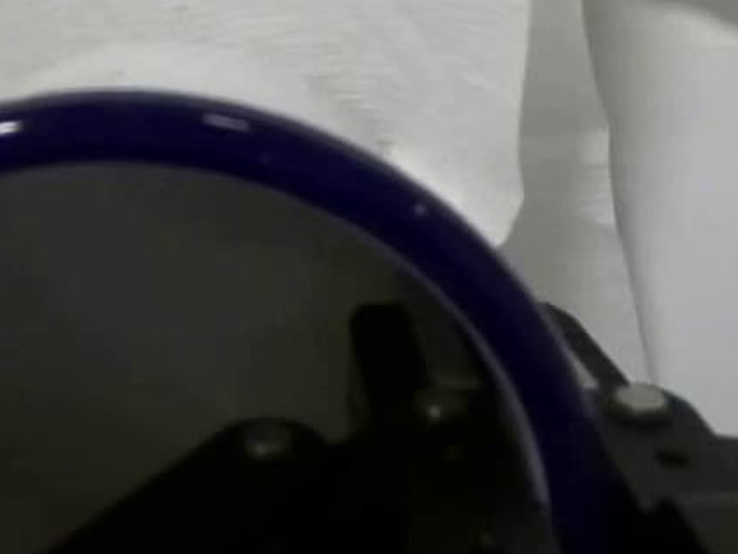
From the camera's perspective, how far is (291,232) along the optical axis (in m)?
0.188

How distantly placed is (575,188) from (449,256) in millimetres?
71

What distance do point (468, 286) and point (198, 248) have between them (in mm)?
72

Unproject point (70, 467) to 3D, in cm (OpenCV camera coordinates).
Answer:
(-5.0, 3.2, 19.8)

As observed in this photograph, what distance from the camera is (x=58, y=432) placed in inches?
7.72

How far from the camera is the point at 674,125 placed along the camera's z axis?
0.191 meters

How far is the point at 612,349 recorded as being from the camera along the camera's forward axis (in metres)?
0.200

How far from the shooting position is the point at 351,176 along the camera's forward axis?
12.2cm

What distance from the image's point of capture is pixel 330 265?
0.190 meters

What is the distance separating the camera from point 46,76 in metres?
0.175

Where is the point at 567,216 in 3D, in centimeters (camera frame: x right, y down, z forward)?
(3.0, -1.0, 19.3)

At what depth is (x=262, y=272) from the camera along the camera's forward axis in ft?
0.625

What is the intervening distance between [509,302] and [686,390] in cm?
8.7

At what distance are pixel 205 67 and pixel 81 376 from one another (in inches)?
2.22

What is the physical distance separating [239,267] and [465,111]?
4.3 cm

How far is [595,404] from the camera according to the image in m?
0.137

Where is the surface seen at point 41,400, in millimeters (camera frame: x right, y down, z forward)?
(-54, 20, 194)
